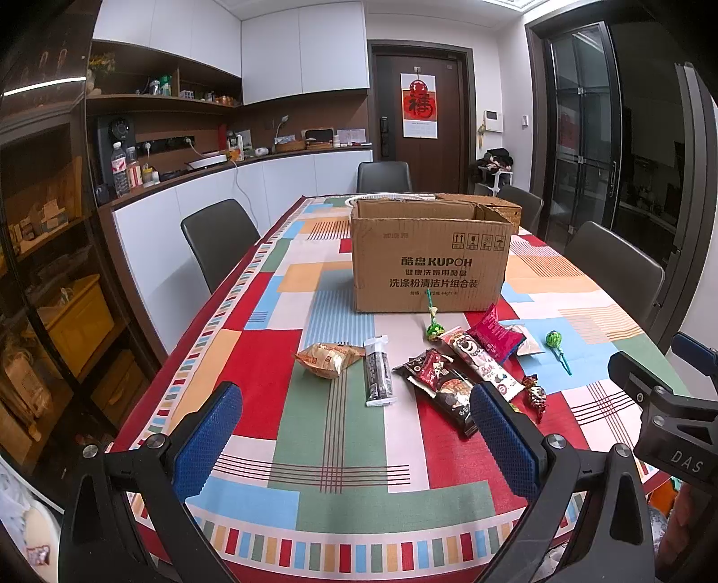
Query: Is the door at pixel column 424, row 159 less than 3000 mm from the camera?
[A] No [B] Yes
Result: B
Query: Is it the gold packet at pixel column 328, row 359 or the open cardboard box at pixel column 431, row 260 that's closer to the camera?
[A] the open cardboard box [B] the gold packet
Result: B
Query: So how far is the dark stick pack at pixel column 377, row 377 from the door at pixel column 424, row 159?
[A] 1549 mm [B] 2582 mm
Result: B
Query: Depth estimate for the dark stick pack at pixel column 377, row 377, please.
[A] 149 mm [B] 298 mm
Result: B
